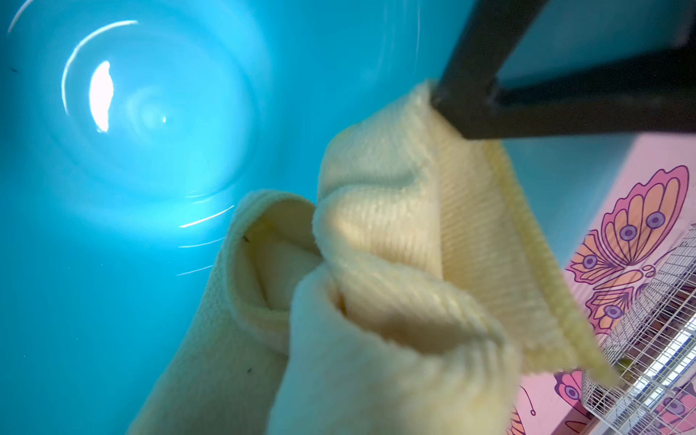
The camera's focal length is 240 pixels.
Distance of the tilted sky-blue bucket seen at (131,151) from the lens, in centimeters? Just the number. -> 17.0
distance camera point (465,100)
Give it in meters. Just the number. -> 0.071
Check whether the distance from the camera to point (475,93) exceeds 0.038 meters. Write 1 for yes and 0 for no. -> 1
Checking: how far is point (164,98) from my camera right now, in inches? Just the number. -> 6.6
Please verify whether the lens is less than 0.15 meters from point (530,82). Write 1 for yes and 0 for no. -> 1
